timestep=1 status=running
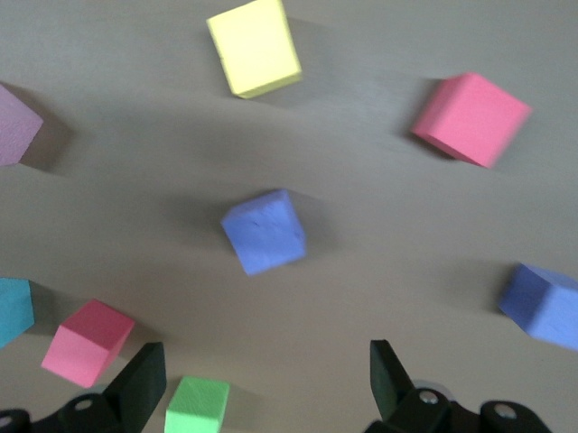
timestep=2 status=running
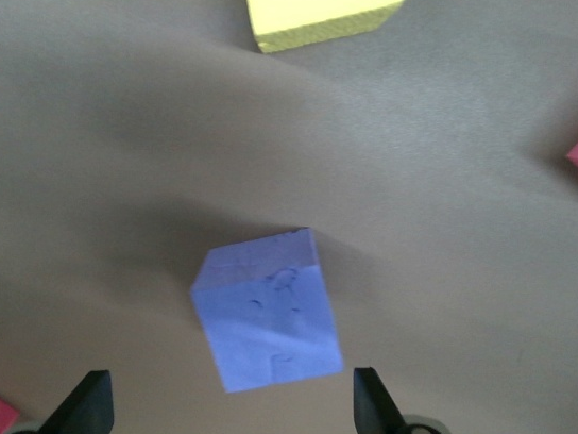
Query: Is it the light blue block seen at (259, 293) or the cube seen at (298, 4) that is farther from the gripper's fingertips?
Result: cube
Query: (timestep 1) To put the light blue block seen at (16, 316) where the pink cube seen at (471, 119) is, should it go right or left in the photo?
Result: right
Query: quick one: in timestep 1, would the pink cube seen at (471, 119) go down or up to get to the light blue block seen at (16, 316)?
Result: down
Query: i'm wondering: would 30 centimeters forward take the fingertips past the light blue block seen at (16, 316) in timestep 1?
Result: yep
